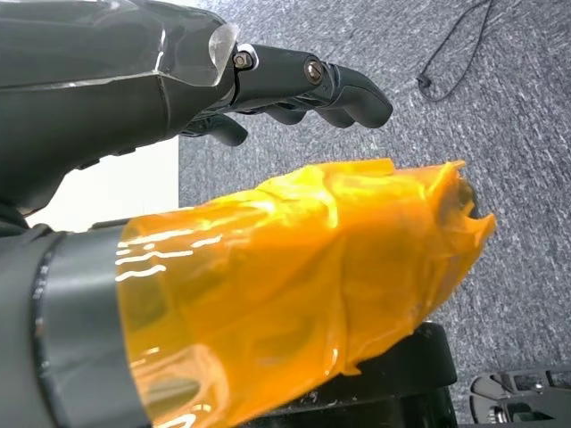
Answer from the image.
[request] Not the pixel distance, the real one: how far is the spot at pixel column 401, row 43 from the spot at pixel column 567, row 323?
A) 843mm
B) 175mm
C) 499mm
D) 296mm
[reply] C
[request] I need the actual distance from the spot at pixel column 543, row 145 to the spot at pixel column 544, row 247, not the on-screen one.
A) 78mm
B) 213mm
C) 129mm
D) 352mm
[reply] C
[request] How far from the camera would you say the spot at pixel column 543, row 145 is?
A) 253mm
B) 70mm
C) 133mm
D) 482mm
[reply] D
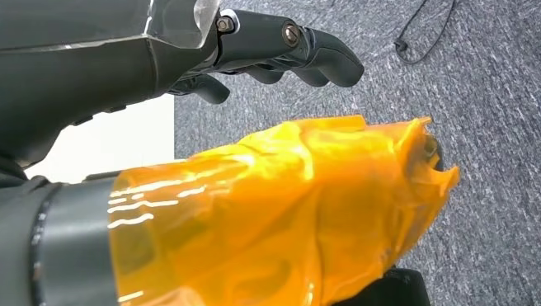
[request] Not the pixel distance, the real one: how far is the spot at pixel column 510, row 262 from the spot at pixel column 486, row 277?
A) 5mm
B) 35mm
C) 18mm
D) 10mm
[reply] B
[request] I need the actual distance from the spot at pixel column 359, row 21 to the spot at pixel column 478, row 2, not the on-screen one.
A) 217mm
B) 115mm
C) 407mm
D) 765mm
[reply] A
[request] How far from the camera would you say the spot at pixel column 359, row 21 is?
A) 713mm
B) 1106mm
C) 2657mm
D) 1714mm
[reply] A
